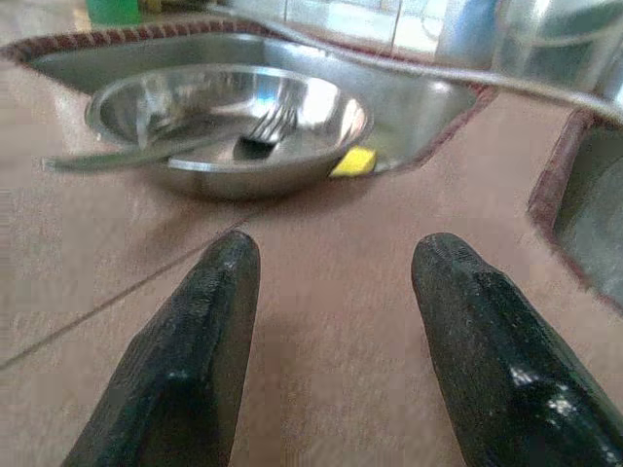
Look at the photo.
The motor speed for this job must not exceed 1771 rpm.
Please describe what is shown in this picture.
A gripper with two dark fingers faces a pinkish-brown surface with recessed grey basins, where a shiny metal bowl containing a fork sits near a yellow sponge.
Report the depth value at the bowl at x=230, y=121. A rough figure will do. Reply in plain English.
The camera is 26 cm from the bowl at x=230, y=121.
With point x=14, y=289 as zero, what's the depth of point x=68, y=36? A rough figure will do. Reply in plain English.
It's 30 cm deeper.
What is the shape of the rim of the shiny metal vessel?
Round
how far away is point x=34, y=181 from the camera in this shot
A rough figure will do. Reply in plain English.
The depth is 19 cm.
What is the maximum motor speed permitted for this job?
1771 rpm
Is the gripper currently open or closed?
The gripper is open.
